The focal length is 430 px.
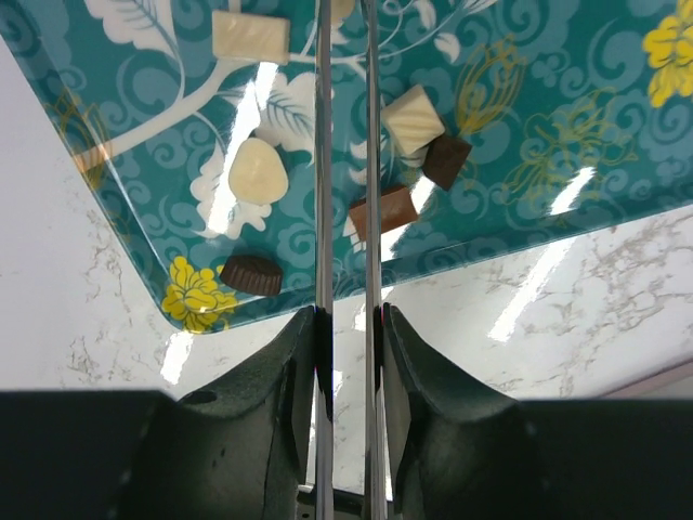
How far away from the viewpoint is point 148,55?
208 millimetres

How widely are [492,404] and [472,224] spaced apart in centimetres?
20.7

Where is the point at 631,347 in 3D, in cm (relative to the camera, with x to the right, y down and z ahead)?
(21.3, 6.5, 32.0)

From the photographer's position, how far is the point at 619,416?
0.110ft

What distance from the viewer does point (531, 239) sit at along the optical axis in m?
0.258

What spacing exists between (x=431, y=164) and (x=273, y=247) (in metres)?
0.106

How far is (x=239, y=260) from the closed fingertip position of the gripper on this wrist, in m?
0.117

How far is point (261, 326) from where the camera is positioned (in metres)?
0.289

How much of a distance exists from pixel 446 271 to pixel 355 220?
0.066m

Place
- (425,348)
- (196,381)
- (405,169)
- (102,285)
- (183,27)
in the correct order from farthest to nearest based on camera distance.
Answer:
(196,381) → (102,285) → (405,169) → (183,27) → (425,348)

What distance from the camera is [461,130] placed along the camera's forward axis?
23.5 cm

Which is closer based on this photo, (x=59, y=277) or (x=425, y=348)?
(x=425, y=348)

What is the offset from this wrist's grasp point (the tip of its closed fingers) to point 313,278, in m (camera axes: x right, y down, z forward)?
(-0.023, -0.008, 0.122)

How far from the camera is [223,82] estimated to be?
216mm

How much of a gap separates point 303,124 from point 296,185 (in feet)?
0.113

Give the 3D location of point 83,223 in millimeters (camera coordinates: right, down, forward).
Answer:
(-158, -22, 248)

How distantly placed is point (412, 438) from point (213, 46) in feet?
0.661

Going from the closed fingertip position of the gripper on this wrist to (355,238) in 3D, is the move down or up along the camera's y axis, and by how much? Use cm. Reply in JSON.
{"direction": "up", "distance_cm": 3.2}

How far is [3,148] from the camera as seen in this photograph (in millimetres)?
226

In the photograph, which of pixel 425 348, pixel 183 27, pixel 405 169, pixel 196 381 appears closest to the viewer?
pixel 425 348

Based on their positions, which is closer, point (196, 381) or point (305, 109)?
point (305, 109)

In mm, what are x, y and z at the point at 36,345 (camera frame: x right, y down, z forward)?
(-214, 56, 283)

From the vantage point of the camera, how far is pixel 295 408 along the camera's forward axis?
8.4cm

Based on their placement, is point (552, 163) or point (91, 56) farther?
point (552, 163)

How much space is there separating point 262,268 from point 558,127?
0.613 feet

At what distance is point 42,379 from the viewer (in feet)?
0.972

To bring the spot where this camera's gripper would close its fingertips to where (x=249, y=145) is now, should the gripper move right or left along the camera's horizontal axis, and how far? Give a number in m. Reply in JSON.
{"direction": "left", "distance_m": 0.050}
